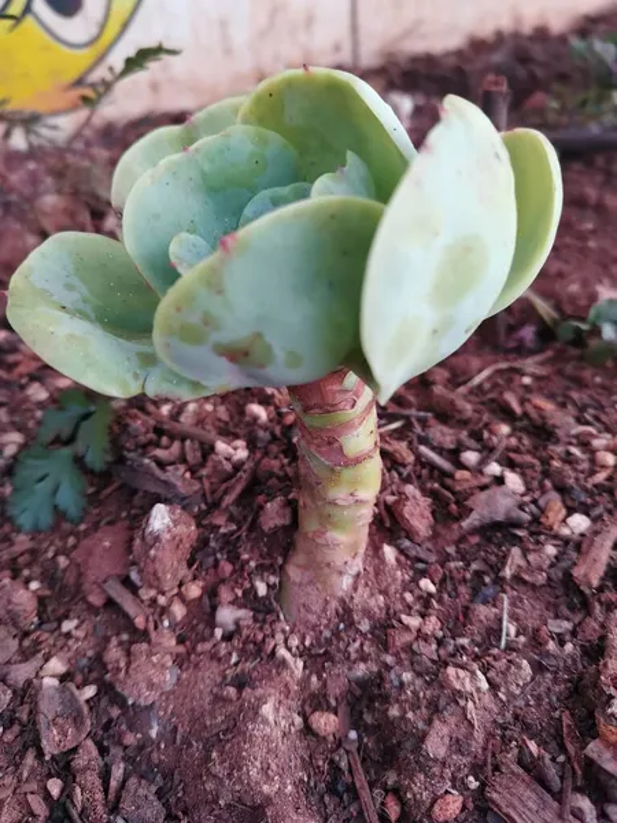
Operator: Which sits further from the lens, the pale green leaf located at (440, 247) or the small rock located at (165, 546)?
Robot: The small rock.
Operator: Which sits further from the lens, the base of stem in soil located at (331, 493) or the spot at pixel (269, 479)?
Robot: The spot at pixel (269, 479).
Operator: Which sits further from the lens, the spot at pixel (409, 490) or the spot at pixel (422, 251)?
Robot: The spot at pixel (409, 490).
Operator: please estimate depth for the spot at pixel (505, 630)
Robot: About 34.5 cm.
